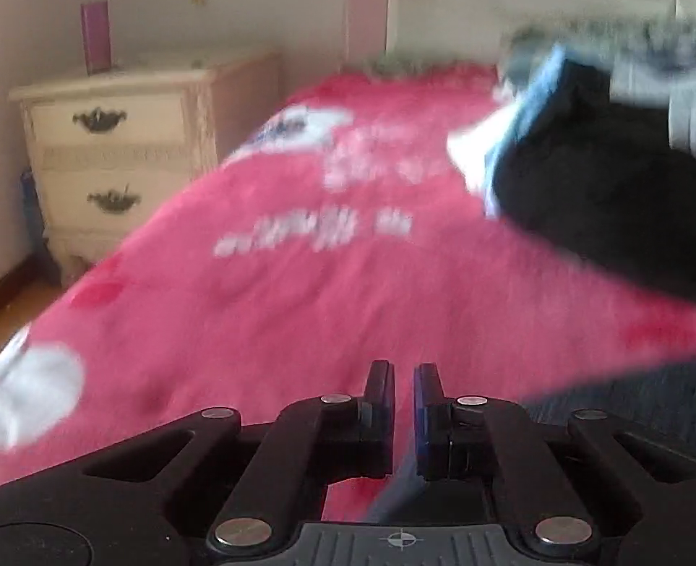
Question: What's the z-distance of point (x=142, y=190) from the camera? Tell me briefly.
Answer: I'd say 1.045m.

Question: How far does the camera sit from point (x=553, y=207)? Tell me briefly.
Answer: I'd say 0.418m.

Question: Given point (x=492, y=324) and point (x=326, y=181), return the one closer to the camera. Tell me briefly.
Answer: Point (x=492, y=324) is closest.

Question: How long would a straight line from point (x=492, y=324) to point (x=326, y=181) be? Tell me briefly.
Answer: They're about 0.275m apart.

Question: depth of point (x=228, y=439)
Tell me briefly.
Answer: Its depth is about 0.092m.

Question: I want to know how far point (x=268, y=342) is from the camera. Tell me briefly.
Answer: Around 0.350m.

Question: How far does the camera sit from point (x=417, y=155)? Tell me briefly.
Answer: Looks like 0.633m.

